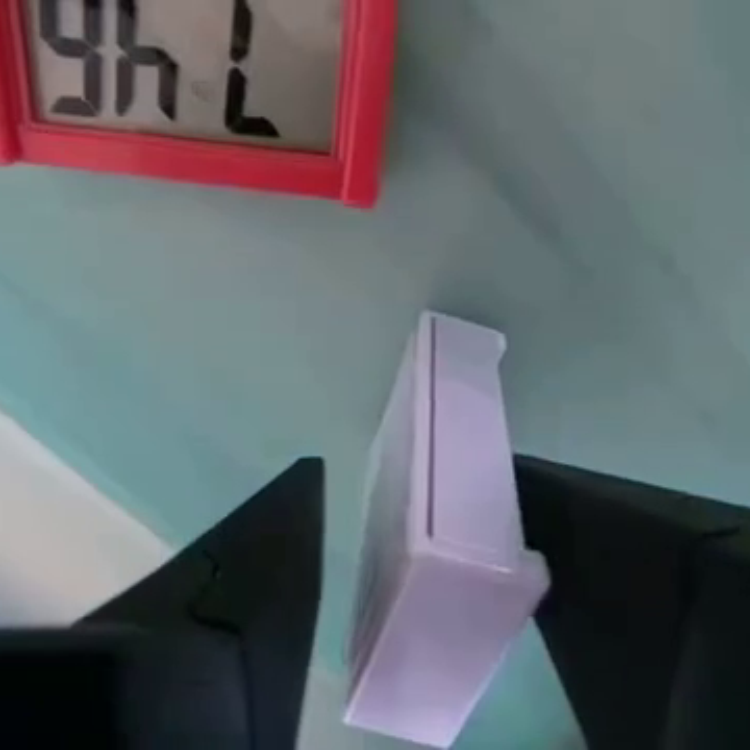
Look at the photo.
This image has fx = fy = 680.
<question>Okay so which is closer to the fingers, the lavender block @ x=434, y=521 or the red-framed display @ x=184, y=94?
A: the red-framed display
B: the lavender block</question>
<answer>B</answer>
